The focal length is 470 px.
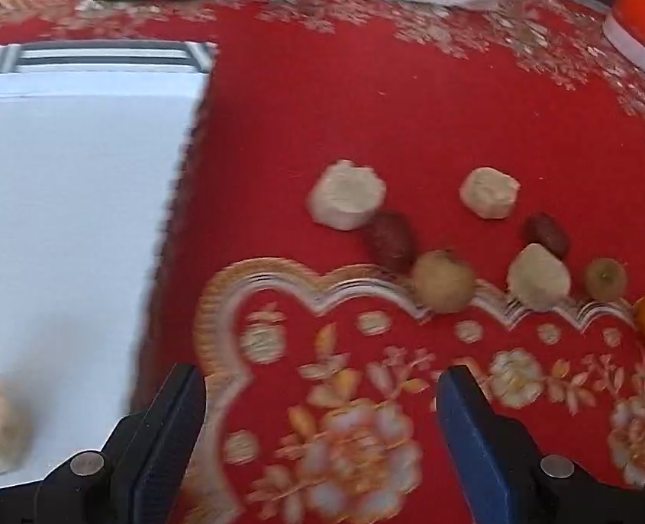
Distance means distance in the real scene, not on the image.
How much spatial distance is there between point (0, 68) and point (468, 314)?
308mm

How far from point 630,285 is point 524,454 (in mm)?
219

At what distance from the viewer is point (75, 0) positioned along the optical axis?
32.0cm

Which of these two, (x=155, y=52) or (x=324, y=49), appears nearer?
(x=155, y=52)

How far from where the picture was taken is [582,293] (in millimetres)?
231

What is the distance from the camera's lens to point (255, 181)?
0.770ft

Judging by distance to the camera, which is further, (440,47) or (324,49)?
(440,47)

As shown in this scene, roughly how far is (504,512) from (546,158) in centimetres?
27.4

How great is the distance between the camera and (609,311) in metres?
0.228

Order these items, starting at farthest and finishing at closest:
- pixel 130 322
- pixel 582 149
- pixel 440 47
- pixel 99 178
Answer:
pixel 440 47
pixel 582 149
pixel 99 178
pixel 130 322

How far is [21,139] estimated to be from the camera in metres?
0.223

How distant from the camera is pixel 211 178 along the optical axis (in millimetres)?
232

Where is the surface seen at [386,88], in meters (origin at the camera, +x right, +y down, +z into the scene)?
(0.043, -0.115, 0.296)

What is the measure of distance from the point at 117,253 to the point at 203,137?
86 millimetres

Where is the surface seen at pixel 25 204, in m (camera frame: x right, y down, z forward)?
(-0.150, -0.029, 0.202)

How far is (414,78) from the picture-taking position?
0.309m

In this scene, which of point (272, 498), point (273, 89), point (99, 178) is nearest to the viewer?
point (272, 498)

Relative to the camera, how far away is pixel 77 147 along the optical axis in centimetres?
22.6

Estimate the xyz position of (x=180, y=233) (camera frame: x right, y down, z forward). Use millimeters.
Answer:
(-66, -13, 211)

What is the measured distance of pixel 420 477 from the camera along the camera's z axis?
6.65 inches

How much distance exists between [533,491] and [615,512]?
0.058ft

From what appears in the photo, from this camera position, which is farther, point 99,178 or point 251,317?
point 99,178
